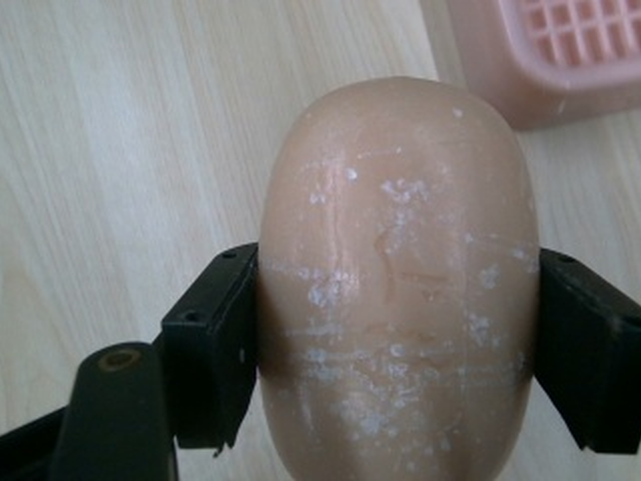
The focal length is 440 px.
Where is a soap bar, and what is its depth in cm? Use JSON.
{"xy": [397, 277], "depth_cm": 6.7}
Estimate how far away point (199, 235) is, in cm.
15.6
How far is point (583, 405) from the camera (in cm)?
7.1
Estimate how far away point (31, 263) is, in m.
0.154
